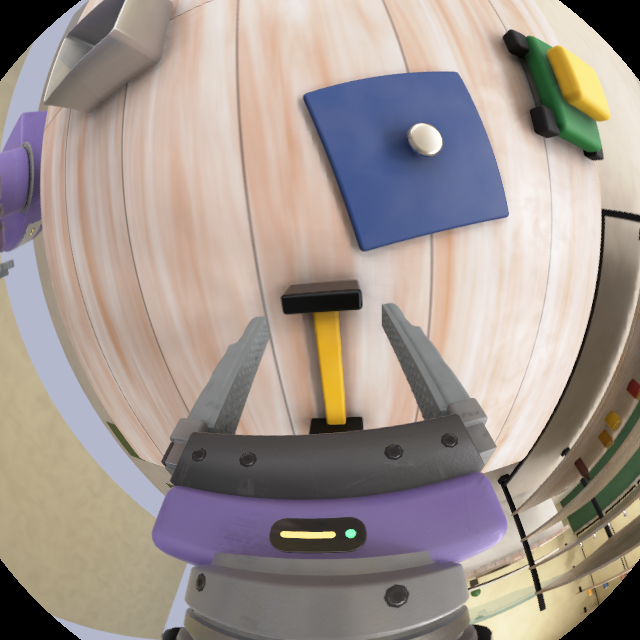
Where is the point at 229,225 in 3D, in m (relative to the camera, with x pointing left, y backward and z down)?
(0.073, -0.175, -0.076)

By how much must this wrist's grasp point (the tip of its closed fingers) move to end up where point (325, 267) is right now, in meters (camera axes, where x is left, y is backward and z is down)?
(-0.001, -0.015, -0.041)

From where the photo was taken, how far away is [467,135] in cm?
12.1

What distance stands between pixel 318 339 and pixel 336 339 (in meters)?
0.015

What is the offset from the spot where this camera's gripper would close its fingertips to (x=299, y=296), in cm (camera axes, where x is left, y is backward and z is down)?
(1.7, 0.8, -1.6)

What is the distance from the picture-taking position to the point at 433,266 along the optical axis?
17.4 centimetres

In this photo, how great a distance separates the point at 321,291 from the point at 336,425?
0.478ft

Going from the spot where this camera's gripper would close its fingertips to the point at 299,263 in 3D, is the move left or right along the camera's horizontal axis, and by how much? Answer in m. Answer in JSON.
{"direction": "left", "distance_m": 0.019}

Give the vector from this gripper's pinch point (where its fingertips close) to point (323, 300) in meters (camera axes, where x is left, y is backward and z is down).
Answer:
(0.001, 0.008, -0.013)

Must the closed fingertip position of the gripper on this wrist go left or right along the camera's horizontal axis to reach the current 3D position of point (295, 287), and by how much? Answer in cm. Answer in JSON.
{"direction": "left", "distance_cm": 2.1}

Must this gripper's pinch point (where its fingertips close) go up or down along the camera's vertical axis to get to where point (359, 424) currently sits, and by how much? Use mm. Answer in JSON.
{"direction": "down", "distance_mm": 106}

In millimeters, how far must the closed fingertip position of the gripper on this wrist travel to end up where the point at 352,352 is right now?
57

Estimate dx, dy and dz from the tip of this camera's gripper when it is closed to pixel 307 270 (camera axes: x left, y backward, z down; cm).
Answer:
(1.3, -1.7, -3.9)

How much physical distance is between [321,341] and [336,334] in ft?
0.045

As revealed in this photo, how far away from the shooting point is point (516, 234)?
0.501ft

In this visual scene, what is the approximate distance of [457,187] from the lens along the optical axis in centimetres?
14.0

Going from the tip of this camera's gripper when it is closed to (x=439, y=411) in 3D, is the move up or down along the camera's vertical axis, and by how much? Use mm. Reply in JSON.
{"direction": "down", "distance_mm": 31}

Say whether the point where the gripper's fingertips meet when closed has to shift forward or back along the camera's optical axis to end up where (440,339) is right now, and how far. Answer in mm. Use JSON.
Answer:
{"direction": "forward", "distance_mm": 30}

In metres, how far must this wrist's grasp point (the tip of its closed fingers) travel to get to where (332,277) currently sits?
0.038

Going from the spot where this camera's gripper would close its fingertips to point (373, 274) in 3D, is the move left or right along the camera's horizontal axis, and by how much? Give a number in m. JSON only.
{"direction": "right", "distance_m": 0.039}
